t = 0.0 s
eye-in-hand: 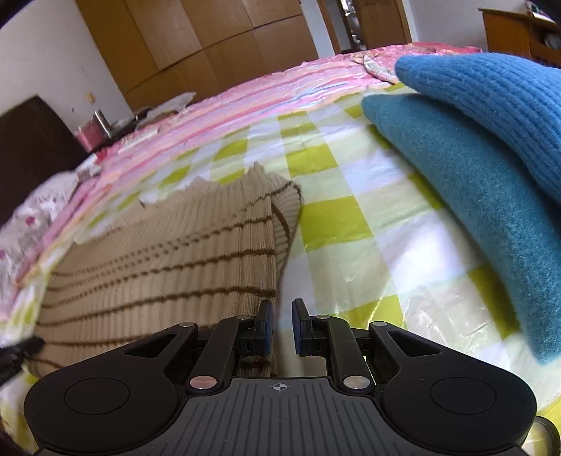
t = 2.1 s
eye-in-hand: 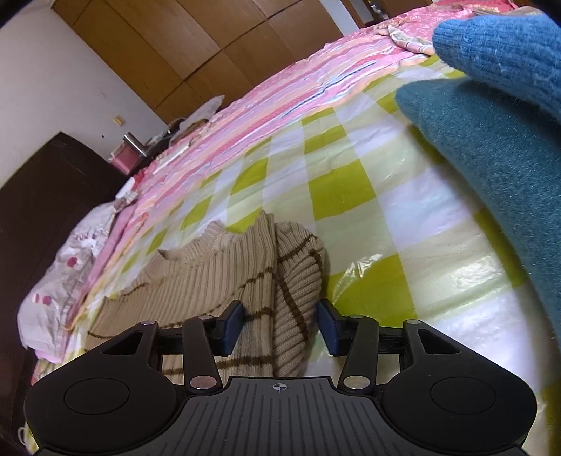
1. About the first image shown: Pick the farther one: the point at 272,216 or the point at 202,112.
the point at 202,112
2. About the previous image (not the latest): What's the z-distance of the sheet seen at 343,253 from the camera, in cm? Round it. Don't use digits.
nineteen centimetres
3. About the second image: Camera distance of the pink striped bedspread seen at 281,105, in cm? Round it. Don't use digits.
fifty-three centimetres
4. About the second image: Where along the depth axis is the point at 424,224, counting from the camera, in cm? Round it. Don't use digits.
fifteen centimetres
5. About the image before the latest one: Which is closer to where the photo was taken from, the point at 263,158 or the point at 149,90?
the point at 263,158
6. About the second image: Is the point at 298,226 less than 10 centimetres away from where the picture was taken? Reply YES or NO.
NO
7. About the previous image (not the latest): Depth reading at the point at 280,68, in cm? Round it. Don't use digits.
one hundred eighty centimetres
